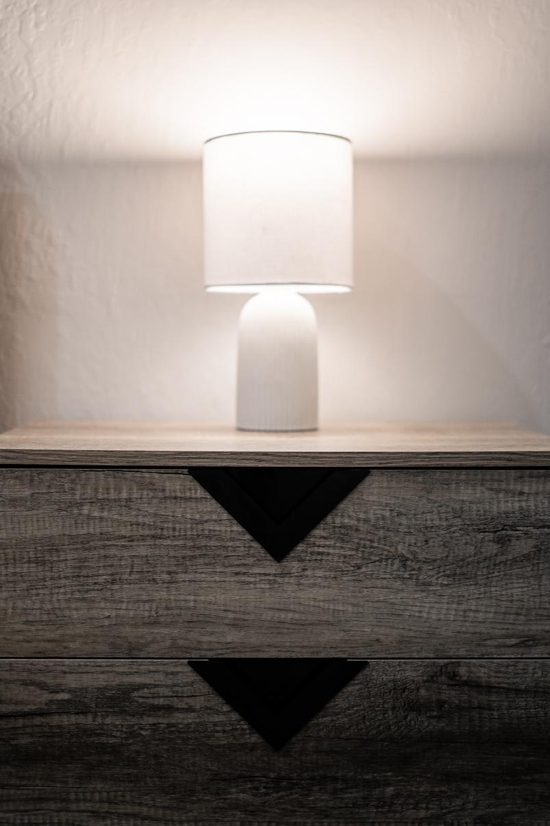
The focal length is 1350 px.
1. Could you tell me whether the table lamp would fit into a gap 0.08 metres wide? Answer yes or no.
No
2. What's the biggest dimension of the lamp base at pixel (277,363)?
Approx. 0.16 metres
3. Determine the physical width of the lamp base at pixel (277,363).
Approx. 0.09 metres
